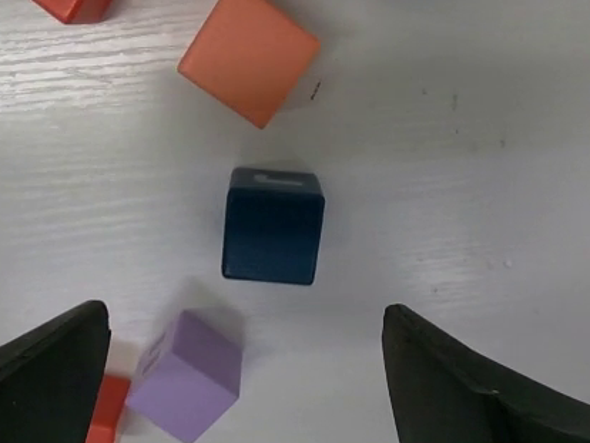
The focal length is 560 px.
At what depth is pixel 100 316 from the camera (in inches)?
5.49

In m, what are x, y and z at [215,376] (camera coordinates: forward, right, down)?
(0.192, -0.028, 0.054)

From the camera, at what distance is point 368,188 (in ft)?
0.657

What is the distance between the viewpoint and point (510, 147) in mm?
198

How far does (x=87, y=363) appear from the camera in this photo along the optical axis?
128 mm

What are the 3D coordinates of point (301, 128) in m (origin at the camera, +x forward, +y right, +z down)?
(0.192, 0.002, -0.031)

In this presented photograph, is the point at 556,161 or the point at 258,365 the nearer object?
the point at 556,161

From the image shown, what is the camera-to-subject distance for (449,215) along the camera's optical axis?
20.5 cm

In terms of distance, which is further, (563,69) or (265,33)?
(563,69)

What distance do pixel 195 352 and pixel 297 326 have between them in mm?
43

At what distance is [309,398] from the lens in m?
0.229

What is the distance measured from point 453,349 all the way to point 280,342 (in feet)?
0.394

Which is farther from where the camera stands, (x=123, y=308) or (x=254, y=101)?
(x=123, y=308)

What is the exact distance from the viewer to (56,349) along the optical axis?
0.110 meters

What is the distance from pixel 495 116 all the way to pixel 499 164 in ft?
0.056

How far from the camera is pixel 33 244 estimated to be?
7.86 inches

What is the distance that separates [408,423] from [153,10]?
142 millimetres
